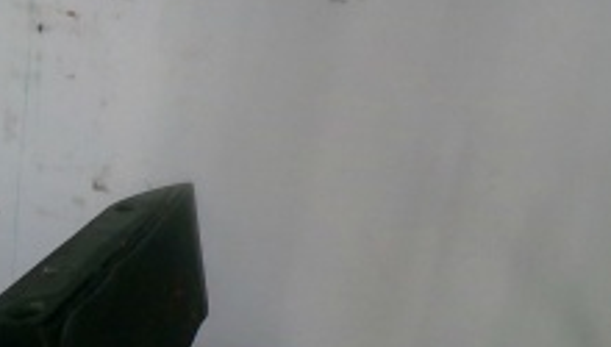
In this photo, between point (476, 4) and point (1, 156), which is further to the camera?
point (1, 156)

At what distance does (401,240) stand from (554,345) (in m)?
0.09

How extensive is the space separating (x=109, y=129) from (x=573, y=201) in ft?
0.70

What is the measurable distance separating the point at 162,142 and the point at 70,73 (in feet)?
0.17

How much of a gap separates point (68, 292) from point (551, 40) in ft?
0.74

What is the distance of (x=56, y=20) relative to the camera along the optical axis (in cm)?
29.1

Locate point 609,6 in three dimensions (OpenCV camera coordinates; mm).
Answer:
(125, -69, 233)

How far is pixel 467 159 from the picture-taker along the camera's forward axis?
26.0 centimetres

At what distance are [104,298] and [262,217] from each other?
0.22m

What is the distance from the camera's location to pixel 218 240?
29.6 centimetres

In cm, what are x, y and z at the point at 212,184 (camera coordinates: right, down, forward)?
(-4.2, 0.5, 29.1)

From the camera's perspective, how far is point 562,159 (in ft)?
0.82

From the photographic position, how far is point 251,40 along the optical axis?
0.27m

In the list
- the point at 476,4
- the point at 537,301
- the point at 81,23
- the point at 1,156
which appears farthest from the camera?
the point at 1,156

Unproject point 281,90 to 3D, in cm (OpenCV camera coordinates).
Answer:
(-0.9, -3.7, 27.3)

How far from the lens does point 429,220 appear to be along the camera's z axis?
27.0 centimetres

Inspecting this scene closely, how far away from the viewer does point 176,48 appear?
28.1 centimetres

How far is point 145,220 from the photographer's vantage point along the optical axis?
8.6 centimetres

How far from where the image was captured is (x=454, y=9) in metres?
0.25

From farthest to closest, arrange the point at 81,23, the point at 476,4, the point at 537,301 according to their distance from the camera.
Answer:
the point at 81,23 > the point at 537,301 > the point at 476,4

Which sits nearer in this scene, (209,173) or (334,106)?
(334,106)

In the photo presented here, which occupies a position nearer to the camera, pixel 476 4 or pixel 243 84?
pixel 476 4

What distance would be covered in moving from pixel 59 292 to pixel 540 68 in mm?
223
